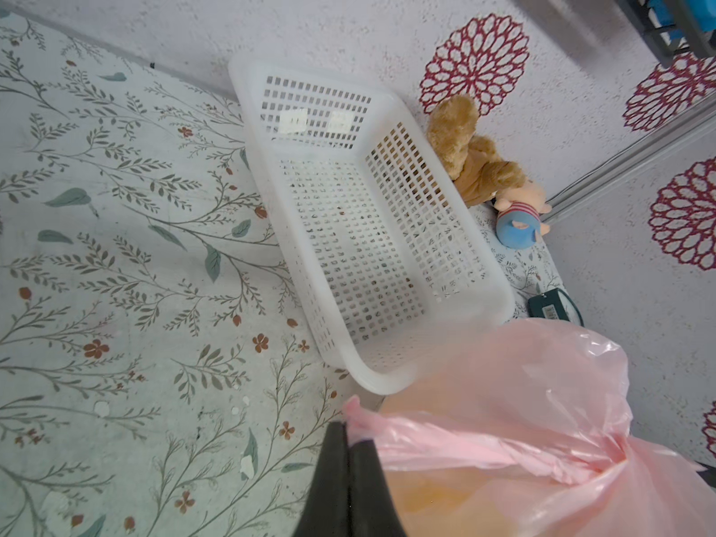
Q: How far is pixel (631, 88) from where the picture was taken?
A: Depth: 0.548 meters.
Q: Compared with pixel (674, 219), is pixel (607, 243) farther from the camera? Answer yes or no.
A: Yes
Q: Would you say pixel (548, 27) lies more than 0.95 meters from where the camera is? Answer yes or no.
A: No
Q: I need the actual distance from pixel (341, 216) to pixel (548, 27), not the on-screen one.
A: approx 0.399 meters
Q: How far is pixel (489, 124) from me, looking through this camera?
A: Estimated at 0.568 meters.
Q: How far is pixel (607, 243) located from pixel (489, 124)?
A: It comes to 0.421 meters.
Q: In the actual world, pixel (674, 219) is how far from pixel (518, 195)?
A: 0.319 meters or so.
